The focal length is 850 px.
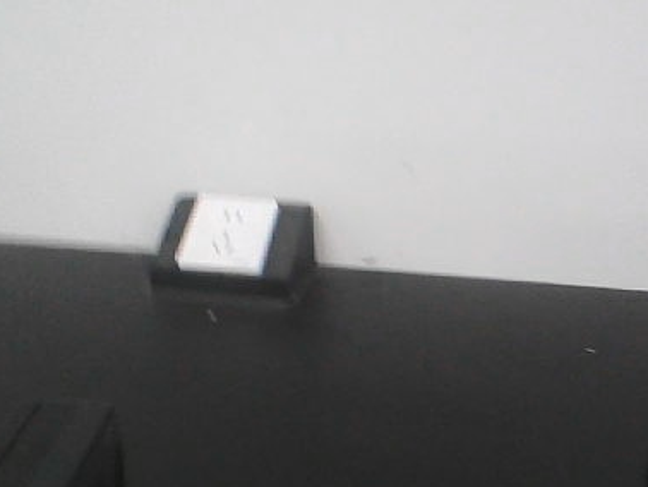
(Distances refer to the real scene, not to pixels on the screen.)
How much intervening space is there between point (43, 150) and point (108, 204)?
3.34 inches

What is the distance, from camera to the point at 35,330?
75.8cm

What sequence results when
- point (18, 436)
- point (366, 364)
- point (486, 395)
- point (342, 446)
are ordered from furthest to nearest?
point (366, 364)
point (486, 395)
point (342, 446)
point (18, 436)

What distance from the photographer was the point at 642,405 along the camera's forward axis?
1.994 feet

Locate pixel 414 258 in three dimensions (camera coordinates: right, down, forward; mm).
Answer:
(90, 15, 837)

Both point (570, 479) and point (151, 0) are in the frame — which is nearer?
point (570, 479)

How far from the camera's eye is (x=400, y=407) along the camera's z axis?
24.39 inches

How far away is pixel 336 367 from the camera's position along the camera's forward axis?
0.676 metres

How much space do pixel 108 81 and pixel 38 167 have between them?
131mm

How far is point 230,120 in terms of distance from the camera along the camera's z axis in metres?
0.829

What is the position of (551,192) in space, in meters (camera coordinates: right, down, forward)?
(0.211, -0.047, 0.774)

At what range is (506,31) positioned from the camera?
0.728 meters

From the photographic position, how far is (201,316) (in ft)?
2.531

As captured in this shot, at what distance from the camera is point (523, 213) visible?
789mm

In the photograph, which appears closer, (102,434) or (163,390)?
(102,434)

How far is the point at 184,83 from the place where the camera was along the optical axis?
0.826 meters

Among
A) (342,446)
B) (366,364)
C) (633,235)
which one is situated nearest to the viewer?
(342,446)

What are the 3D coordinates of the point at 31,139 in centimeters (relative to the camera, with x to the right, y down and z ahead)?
(-29.7, -10.6, 89.4)

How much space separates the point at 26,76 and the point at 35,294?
0.720 ft

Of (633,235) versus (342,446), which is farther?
(633,235)

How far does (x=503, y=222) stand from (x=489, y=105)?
0.376 ft

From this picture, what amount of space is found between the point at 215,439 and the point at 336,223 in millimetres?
309

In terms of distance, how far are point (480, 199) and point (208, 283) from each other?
0.885 ft
